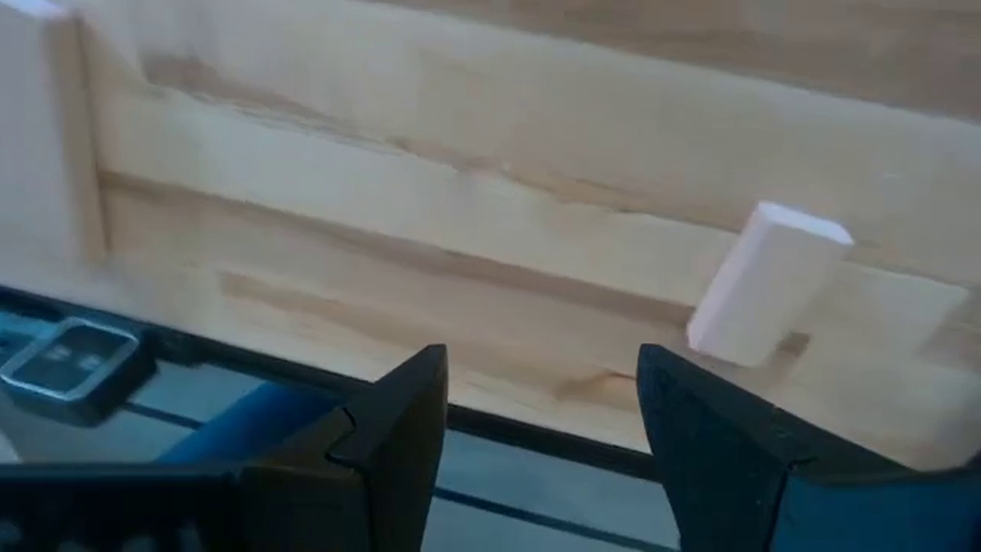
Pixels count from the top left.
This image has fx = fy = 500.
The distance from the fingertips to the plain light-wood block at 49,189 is 243 mm.
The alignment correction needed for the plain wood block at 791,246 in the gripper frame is 86 mm right and 7 mm up.
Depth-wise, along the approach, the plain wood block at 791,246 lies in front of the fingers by 63 mm.
